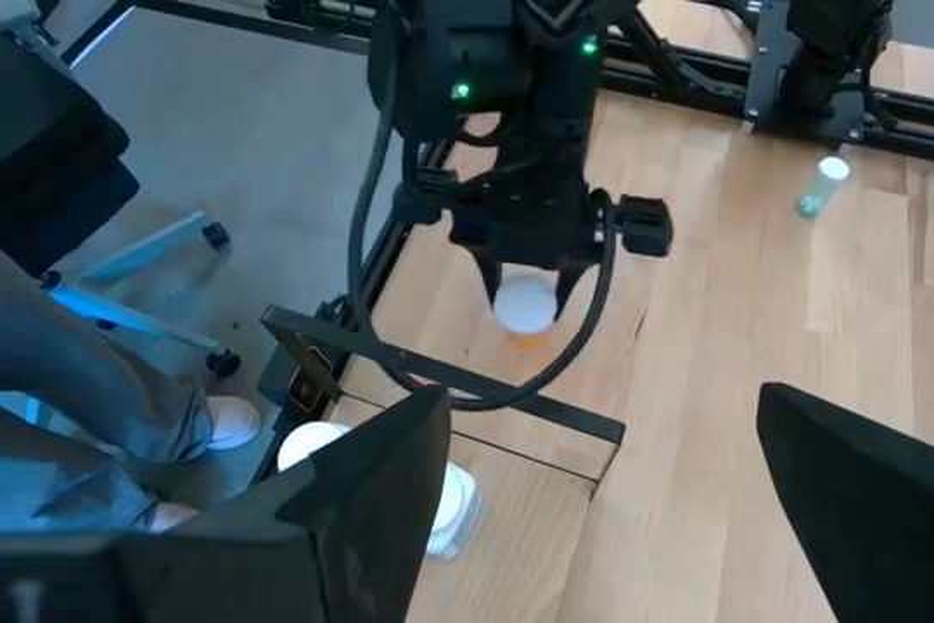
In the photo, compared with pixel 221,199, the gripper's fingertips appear lower.
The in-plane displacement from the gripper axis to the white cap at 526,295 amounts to 1 inch to the left and 3 inches down.
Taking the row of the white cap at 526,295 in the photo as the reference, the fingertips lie below it.
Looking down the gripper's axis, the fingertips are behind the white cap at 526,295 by 11 inches.
